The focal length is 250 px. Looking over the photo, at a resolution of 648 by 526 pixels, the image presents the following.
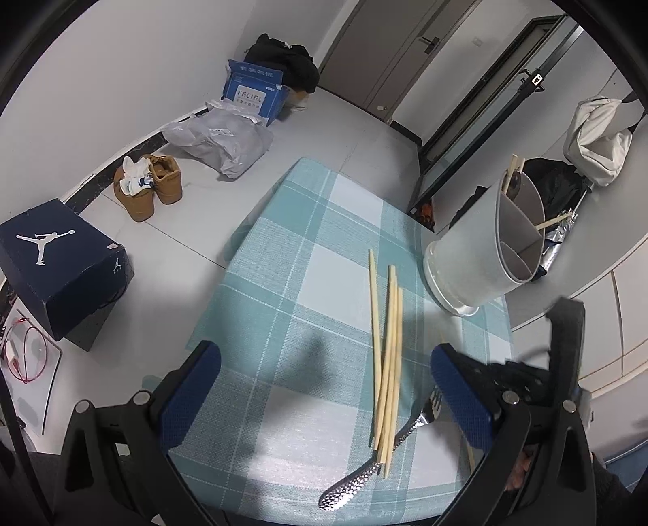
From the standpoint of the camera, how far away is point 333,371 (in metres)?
0.19

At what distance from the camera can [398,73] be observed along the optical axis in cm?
163.7

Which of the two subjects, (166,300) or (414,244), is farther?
(166,300)

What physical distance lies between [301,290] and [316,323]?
0.100ft

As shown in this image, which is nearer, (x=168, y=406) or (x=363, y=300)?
(x=168, y=406)

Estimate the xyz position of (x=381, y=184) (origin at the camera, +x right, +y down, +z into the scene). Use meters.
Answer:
(0.317, -0.498, 1.267)

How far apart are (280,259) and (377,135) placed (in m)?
1.92

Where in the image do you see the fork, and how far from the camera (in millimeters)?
[365, 474], 146 millimeters

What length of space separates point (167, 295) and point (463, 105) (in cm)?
232.9

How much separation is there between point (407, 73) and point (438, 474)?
8.480 ft

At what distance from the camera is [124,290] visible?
1.527 ft

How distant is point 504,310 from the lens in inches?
14.28

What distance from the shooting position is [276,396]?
15.7cm

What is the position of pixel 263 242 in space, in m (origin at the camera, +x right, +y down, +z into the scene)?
(-0.053, -0.030, 0.216)

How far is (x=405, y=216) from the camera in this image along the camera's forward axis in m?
0.34

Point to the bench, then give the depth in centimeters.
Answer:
(308, 259), 22.9 centimeters

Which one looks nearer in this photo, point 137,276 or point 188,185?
point 137,276

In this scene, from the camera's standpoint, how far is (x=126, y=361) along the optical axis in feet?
1.33

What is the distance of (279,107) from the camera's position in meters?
1.06
